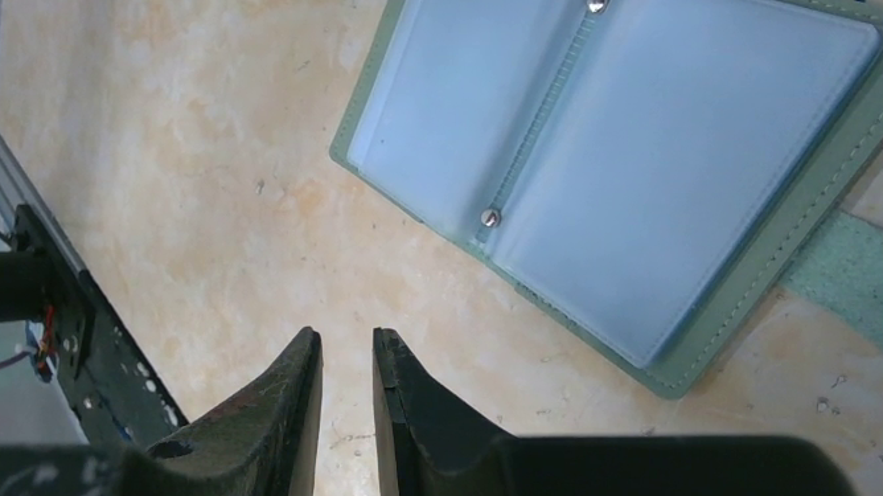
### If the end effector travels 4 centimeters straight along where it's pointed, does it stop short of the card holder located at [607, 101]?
yes

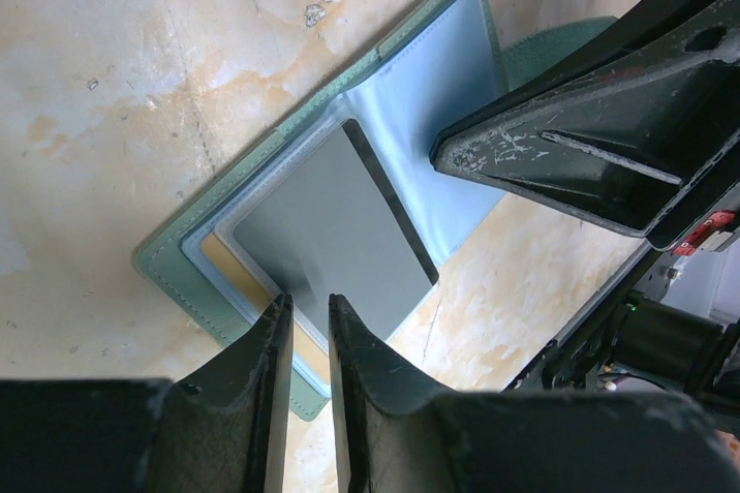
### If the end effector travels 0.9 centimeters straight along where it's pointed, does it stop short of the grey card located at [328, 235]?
yes

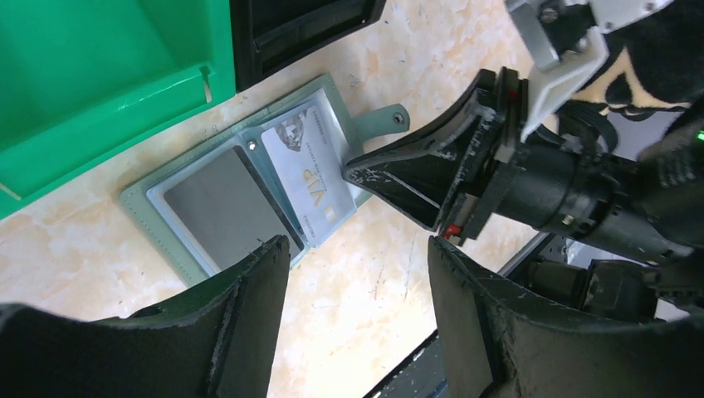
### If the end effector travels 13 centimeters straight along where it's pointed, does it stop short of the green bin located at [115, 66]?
no

